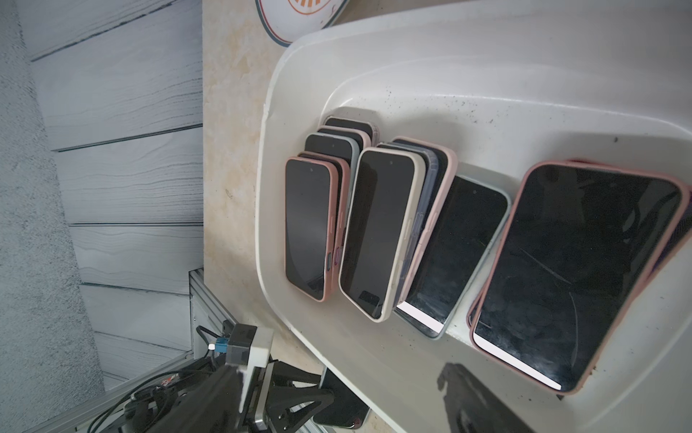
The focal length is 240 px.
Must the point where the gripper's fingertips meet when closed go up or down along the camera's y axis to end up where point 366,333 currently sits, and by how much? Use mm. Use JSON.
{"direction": "down", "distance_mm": 58}

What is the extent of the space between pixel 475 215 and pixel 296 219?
0.184m

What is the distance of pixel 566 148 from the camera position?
0.563 ft

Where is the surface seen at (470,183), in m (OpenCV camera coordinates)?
(0.109, -0.033, 0.205)

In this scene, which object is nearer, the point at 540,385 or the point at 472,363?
the point at 540,385

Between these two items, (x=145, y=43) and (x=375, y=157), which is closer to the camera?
(x=375, y=157)

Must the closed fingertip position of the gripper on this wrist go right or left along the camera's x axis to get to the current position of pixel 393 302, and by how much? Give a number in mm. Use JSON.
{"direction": "right", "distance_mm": 48}

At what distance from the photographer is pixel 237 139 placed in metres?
0.456

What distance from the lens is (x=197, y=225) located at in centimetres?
60.2

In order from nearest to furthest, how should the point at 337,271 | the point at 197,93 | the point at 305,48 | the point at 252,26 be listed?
1. the point at 305,48
2. the point at 337,271
3. the point at 252,26
4. the point at 197,93

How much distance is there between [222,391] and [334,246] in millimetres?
187

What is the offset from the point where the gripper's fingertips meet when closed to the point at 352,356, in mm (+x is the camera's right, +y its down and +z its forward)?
(10, 71, 147)

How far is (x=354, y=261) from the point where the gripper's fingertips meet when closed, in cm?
16.4

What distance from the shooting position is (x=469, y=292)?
227 millimetres

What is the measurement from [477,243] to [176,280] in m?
0.733

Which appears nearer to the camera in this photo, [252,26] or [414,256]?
[414,256]

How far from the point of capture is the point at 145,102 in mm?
582

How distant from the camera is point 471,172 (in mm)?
212

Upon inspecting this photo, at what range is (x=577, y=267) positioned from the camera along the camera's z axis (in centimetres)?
16.5

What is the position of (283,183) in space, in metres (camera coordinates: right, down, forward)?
(-0.069, -0.047, 0.287)

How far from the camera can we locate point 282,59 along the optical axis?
22.6cm

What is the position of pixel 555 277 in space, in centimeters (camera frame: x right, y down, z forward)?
(15.3, 3.4, 17.4)

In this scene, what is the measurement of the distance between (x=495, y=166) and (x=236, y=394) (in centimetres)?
22.5

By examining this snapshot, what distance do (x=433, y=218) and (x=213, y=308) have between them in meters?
0.575

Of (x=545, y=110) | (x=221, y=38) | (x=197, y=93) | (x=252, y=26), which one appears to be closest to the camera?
(x=545, y=110)

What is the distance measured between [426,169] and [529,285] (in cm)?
11.3

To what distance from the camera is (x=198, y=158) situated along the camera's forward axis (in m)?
0.566
